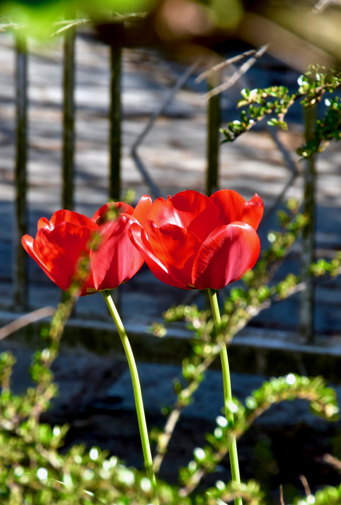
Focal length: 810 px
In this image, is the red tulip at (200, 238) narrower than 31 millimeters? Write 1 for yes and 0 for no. 0
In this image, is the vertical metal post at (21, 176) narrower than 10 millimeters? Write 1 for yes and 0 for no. 0
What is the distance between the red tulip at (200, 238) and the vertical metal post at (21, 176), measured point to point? approx. 1129 millimeters
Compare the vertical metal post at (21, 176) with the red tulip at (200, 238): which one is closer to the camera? the red tulip
